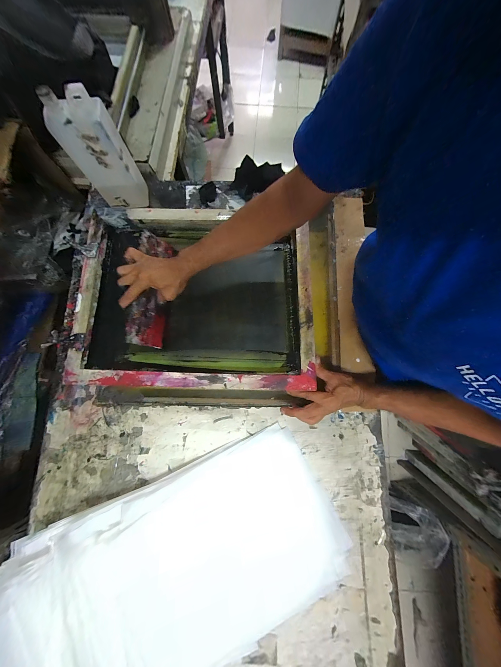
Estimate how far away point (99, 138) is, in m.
0.425
